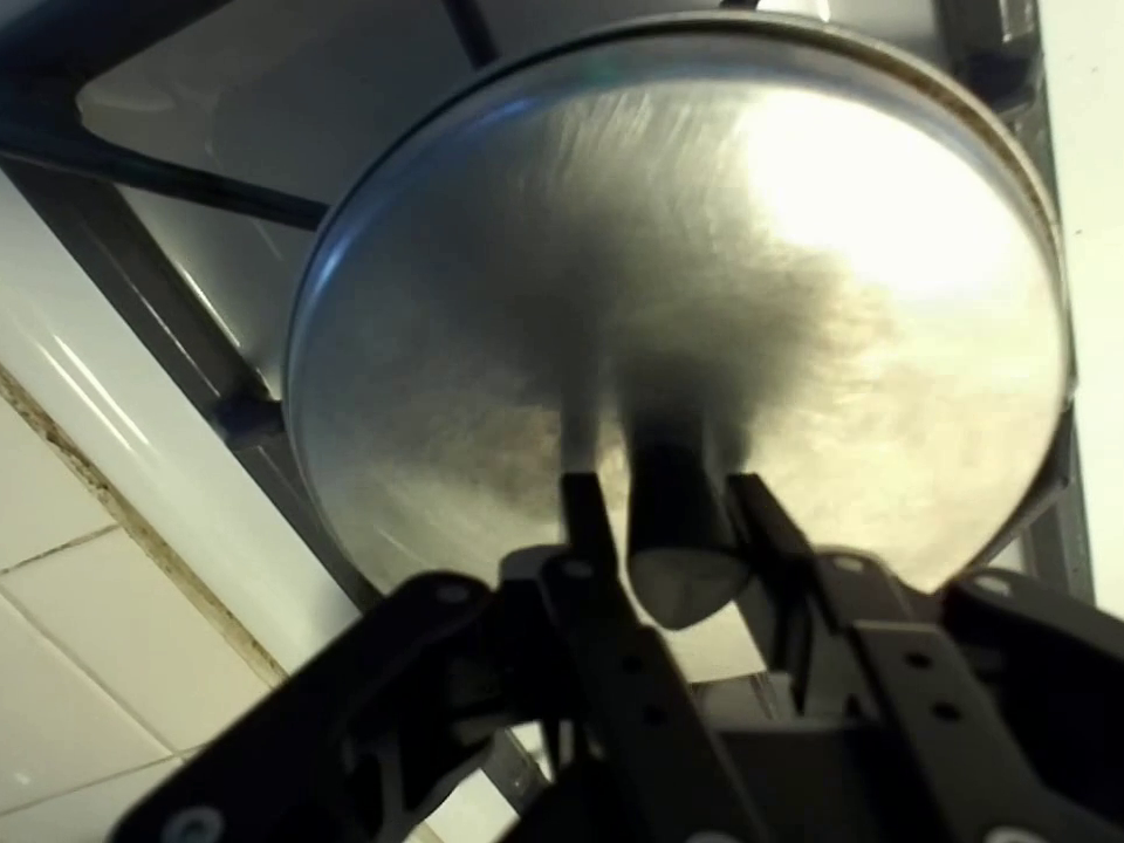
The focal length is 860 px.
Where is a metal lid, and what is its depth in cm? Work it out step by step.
Pixel: (699, 241)
Edges: (298, 302), (1061, 300)
Apparent size = √((1061 - 298)² + (302 - 300)²) = 763 px
Real size ≈ 13.1 cm
Distance = focal length · real size / apparent size = 860 · 13.1 / 763 = 14.8 cm
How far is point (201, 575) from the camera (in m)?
0.317
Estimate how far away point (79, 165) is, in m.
0.208
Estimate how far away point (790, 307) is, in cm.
14.5
